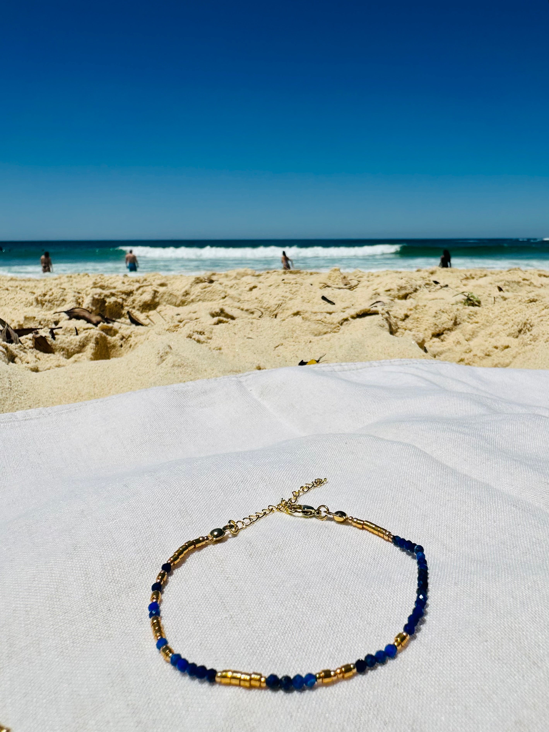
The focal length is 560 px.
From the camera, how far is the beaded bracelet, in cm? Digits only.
12.1
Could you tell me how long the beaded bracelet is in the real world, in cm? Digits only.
6.2
